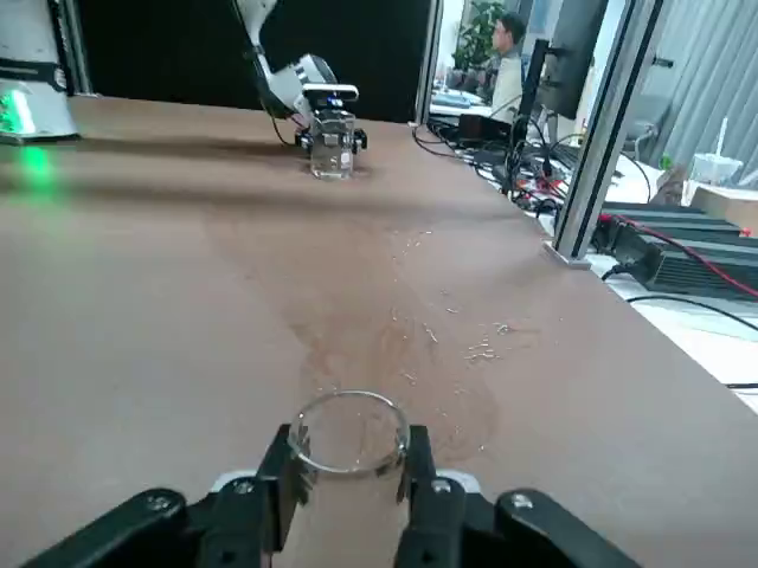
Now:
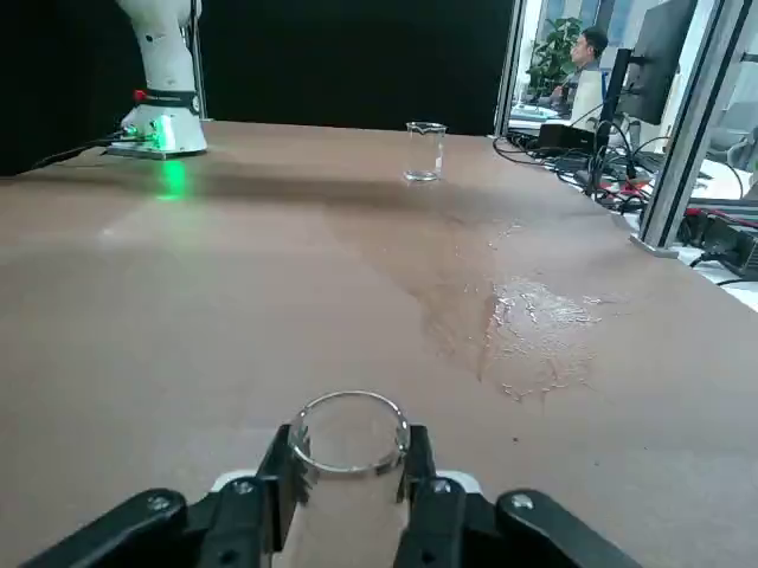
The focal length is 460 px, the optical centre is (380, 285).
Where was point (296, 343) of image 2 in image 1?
[129, 414]
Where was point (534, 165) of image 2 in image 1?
[453, 157]
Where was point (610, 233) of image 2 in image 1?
[524, 240]
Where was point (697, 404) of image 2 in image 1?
[606, 467]
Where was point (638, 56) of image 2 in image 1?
[556, 47]
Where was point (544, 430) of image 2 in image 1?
hidden
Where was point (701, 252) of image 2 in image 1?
[613, 263]
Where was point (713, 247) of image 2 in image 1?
[624, 257]
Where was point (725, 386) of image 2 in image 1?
[635, 438]
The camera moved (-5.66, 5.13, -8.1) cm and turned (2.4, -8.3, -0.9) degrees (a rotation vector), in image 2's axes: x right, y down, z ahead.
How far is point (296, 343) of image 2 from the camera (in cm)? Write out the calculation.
In image 1: (129, 414)
Lens distortion: small
Without the rotation = (129, 414) rotated by (-2.4, 8.3, 0.9) degrees = (205, 423)
Shift in x = 205 - 296 = -91 px
Pixels from centre = 205 - 380 = -175 px
Depth = (focal length * move right - pixels from centre * move ahead) / shift = (460 * (-5.66) - (-175) * (-8.1)) / (-91) = (-2603.6 - 1417.5) / (-91) = -4021.1 / (-91) = 44.2 cm
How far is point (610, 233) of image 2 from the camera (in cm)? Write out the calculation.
In image 1: (524, 240)
Lens distortion: small
Without the rotation = (524, 240) rotated by (-2.4, 8.3, 0.9) degrees = (601, 260)
Shift in y = 260 - 233 = 27 px
Pixels from centre = 260 - 285 = -25 px
Depth = (focal length * move down - pixels from centre * move ahead) / shift = (460 * 5.13 - (-25) * (-8.1)) / 27 = (2359.8 - 202.5) / 27 = 2157.3 / 27 = 79.9 cm
